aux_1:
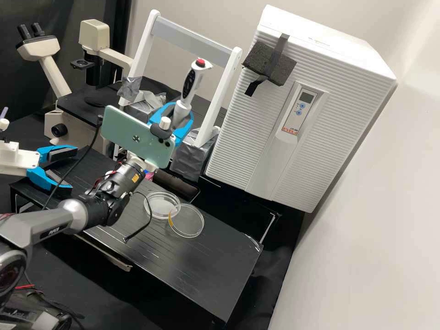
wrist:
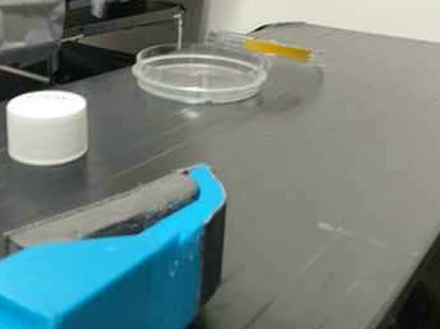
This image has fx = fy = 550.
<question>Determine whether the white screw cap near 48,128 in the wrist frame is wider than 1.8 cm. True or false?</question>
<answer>True.</answer>
